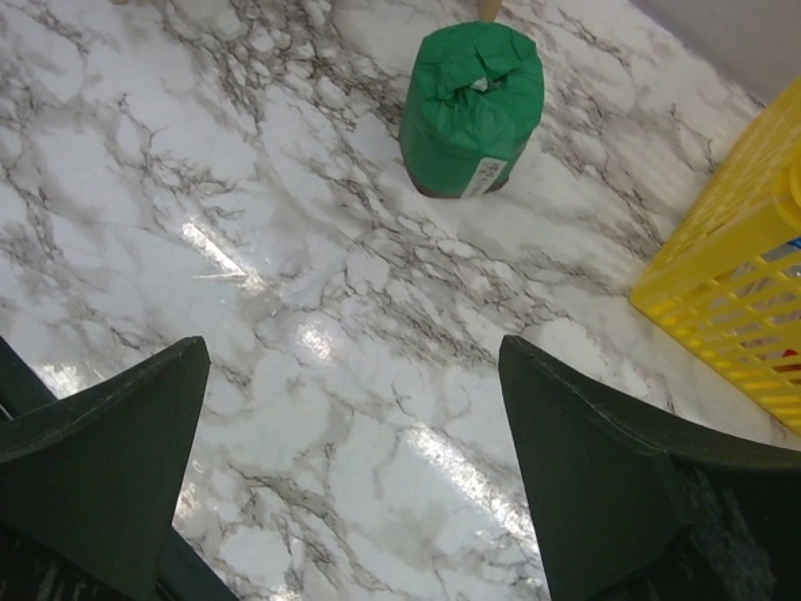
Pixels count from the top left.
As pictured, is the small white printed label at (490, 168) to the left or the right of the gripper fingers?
right

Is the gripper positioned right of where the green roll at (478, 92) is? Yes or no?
No

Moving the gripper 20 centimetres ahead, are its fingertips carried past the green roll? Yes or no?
No

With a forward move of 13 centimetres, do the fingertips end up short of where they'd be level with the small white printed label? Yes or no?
Yes

